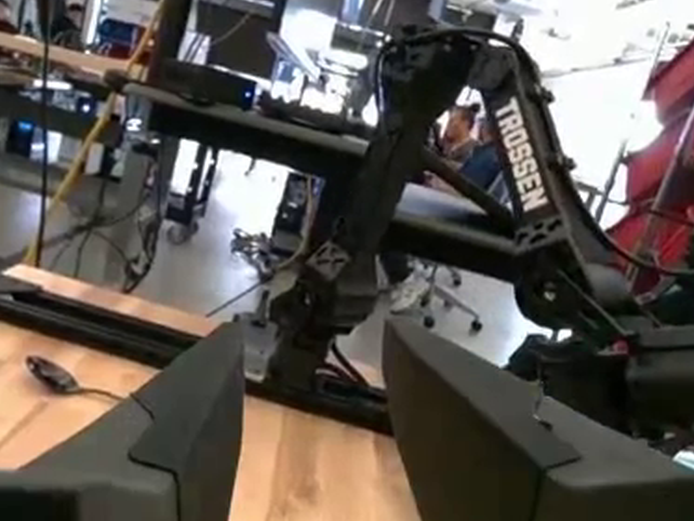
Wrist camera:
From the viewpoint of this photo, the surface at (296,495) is 0.514 metres away.
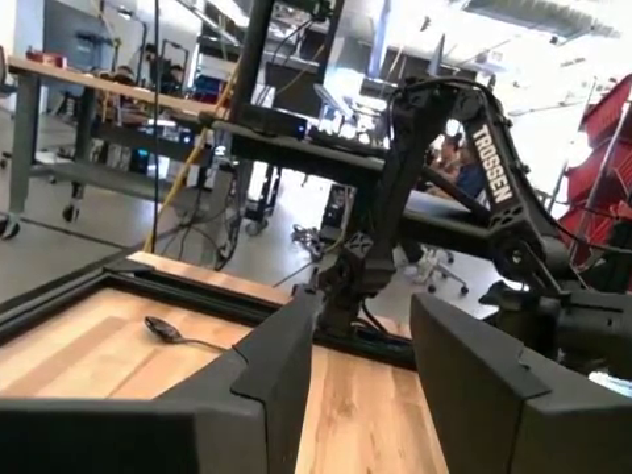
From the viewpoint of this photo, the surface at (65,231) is 2.849 metres away.
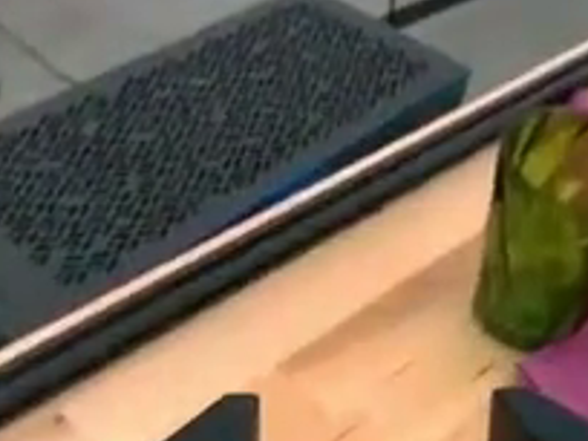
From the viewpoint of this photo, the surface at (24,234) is 0.754 metres away.
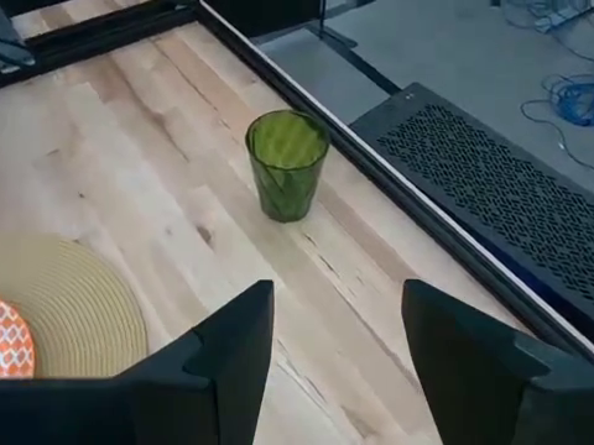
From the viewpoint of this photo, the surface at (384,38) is 2.001 metres away.
